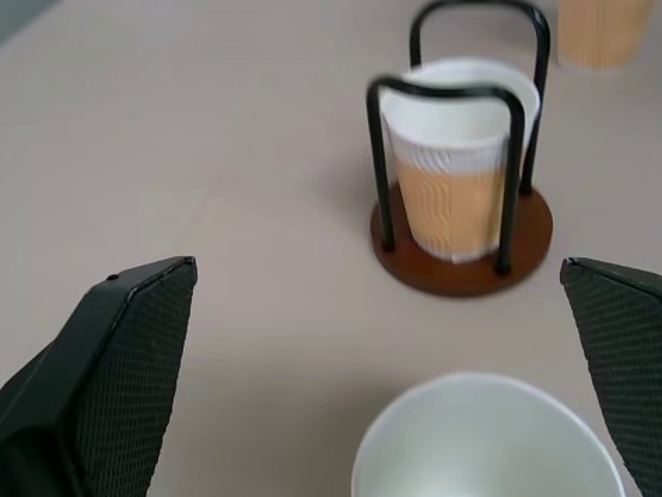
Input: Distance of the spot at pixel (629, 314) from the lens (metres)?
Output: about 0.084 meters
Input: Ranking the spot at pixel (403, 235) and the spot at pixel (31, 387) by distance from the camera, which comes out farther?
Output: the spot at pixel (403, 235)
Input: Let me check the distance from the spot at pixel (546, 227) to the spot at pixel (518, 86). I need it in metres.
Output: about 0.076 meters
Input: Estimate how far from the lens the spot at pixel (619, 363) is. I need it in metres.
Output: about 0.087 meters
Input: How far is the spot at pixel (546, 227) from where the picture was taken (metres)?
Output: about 0.292 meters
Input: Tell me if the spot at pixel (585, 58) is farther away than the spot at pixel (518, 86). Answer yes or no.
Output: yes
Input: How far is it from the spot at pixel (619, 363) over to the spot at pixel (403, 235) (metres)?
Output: about 0.222 meters
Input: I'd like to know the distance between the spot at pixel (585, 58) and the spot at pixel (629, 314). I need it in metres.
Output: about 0.358 meters
